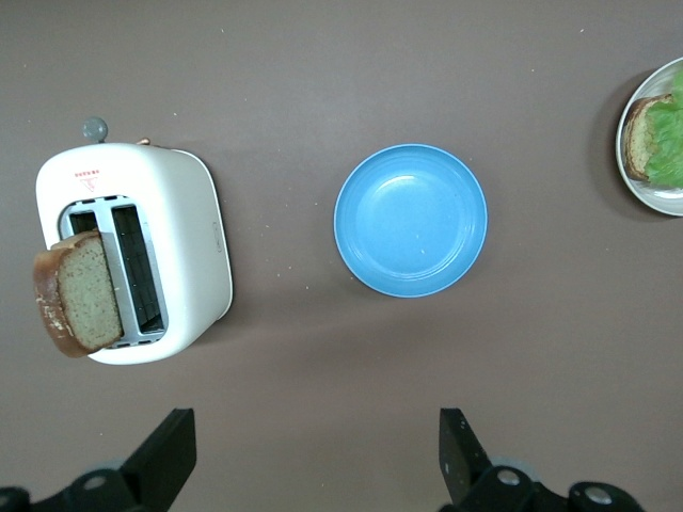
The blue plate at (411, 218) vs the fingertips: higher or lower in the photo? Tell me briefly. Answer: In the photo, the blue plate at (411, 218) appears higher than the fingertips.
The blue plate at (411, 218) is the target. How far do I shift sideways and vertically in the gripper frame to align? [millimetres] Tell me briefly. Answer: Shift 98 mm to the right and 84 mm up.
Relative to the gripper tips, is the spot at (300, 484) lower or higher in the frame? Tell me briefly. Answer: In the frame, the spot at (300, 484) appears lower than the gripper tips.
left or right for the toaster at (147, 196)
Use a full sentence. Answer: To reach the toaster at (147, 196), the hand has to go left.
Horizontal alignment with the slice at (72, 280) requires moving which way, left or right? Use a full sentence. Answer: The lateral correction needed for the slice at (72, 280) is to the left.
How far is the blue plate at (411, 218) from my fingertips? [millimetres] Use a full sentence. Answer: From the fingertips, the distance to the blue plate at (411, 218) comes to 416 mm.
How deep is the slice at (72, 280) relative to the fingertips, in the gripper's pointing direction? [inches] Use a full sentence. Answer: To be level with the slice at (72, 280), the gripper must still advance 7.5 in.
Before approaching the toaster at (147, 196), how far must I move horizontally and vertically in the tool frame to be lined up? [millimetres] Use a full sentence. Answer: The gripper should go 179 mm to the left and 103 mm up.
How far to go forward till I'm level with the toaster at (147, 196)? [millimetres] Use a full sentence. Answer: Counting only the direction the gripper points, the toaster at (147, 196) is ahead of the jaw tips by 238 mm.
